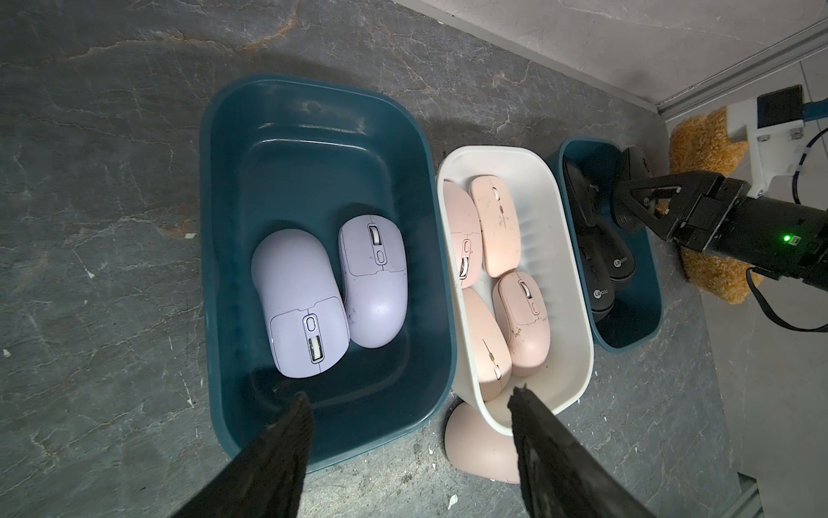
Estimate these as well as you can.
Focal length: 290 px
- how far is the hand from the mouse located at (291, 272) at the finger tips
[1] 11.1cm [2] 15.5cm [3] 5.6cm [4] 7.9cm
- [2] 15.5cm
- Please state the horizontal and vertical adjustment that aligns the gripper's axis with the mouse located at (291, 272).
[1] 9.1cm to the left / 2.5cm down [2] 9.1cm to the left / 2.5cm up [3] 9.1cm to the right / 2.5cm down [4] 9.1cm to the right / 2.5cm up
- [1] 9.1cm to the left / 2.5cm down
